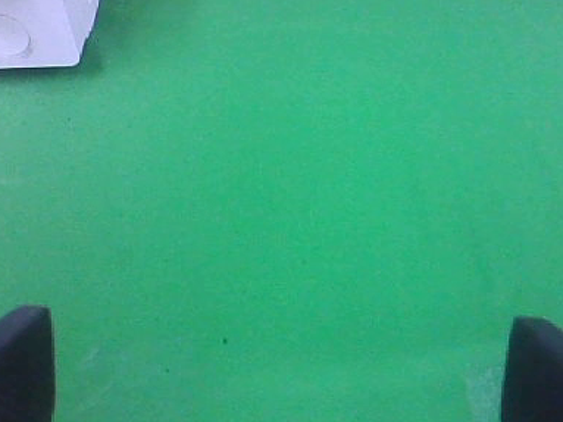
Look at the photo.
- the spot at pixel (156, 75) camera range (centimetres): 53.3
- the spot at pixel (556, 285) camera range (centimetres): 42.5
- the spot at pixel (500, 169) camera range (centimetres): 47.9
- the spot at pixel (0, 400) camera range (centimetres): 9.7
